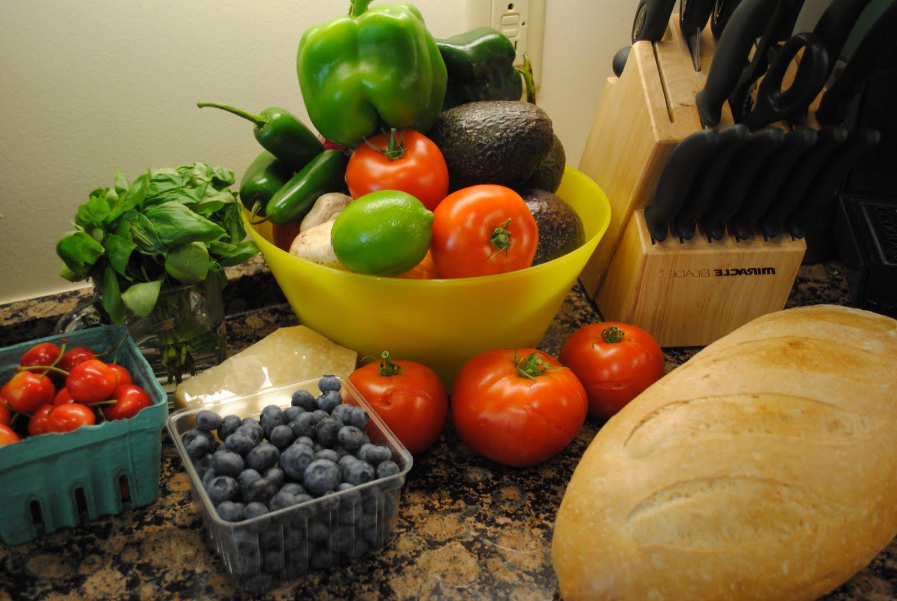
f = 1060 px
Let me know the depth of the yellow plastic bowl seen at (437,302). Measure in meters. 0.690 m
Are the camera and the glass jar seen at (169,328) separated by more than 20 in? Yes
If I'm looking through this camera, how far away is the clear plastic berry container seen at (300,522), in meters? 0.582 m
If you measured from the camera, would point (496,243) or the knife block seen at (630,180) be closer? Point (496,243)
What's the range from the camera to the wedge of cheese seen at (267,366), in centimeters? 71.1 cm
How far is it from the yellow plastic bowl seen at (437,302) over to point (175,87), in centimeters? 27.7 cm
